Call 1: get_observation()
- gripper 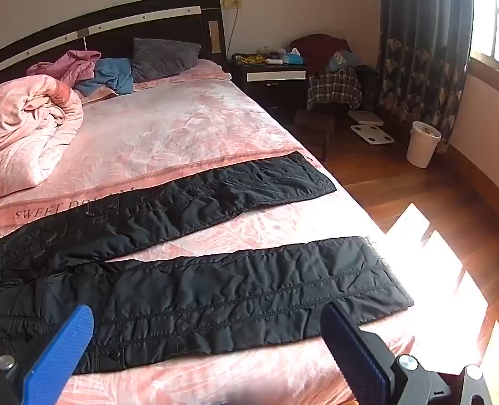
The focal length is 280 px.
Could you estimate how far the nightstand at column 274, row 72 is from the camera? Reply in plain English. The nightstand at column 274, row 72 appears at a camera distance of 1.80 m.
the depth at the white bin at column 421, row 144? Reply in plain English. The image puts the white bin at column 421, row 144 at a depth of 1.67 m.
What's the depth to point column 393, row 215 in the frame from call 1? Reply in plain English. From the lens, point column 393, row 215 in the frame from call 1 is about 1.38 m away.
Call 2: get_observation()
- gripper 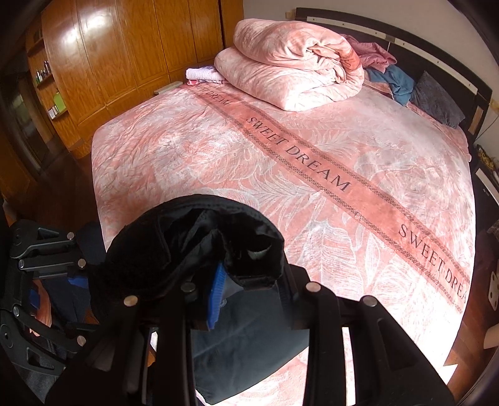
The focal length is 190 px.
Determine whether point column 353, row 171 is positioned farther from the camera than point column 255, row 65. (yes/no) no
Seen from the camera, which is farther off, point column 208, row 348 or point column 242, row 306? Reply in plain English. Of point column 208, row 348 and point column 242, row 306, the more distant from the viewpoint is point column 242, row 306.
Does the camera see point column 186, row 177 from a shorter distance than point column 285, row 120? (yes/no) yes
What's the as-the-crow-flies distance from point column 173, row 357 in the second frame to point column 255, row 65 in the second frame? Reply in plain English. Point column 255, row 65 in the second frame lies at a distance from point column 173, row 357 in the second frame of about 0.92 m.
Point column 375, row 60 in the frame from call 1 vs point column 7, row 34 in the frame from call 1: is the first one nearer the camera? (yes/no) no
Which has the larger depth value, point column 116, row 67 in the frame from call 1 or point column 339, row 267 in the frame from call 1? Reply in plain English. Of the two, point column 116, row 67 in the frame from call 1 and point column 339, row 267 in the frame from call 1, the farther is point column 116, row 67 in the frame from call 1.
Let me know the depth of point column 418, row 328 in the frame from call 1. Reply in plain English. Point column 418, row 328 in the frame from call 1 has a depth from the camera of 0.47 m.
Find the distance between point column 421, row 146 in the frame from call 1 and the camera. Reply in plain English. From the lens, point column 421, row 146 in the frame from call 1 is about 1.68 m away.
